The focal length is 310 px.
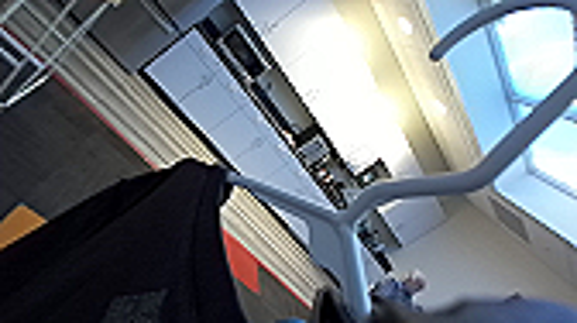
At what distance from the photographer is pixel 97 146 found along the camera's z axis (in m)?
2.451

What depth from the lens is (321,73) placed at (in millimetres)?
3784

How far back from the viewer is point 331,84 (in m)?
3.885

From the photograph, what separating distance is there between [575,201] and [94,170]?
525.1 cm

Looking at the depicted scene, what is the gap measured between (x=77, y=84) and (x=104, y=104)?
25.5cm

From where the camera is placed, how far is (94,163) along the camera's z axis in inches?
90.21

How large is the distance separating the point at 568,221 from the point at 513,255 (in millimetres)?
967

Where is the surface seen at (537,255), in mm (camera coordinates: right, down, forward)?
(3496, 1187, 4222)

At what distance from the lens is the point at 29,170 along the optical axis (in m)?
1.825

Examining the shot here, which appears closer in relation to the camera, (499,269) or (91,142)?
(91,142)

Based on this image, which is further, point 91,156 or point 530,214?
point 530,214

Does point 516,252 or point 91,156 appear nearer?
point 91,156

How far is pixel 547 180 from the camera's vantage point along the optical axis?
4.116 m

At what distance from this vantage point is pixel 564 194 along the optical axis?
3894 mm

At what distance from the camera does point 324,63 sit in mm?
3729

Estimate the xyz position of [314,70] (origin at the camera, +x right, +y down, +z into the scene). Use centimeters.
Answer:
(36.3, -121.3, 374.2)

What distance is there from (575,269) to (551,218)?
0.654 m
